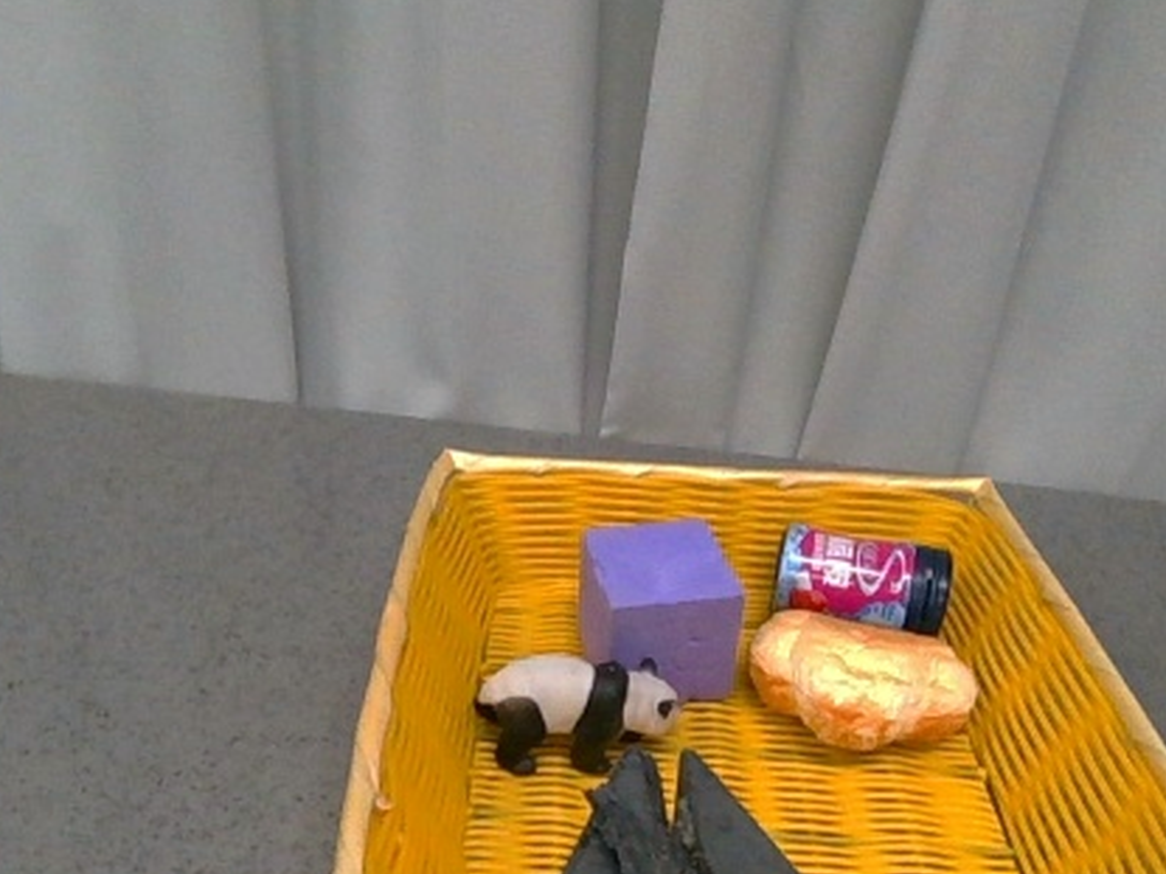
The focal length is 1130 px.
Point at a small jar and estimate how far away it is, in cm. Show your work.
Pixel: (889, 583)
Edges: (779, 564), (947, 593)
Size in the image = √((947 - 779)² + (593 - 564)²) = 170 px
Real size ≈ 7.6 cm
Distance from the camera = focal length · real size / size in the image = 1130 · 7.6 / 170 = 50.5 cm
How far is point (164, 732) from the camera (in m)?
0.48
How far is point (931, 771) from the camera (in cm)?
47.4
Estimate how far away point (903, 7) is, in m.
0.56
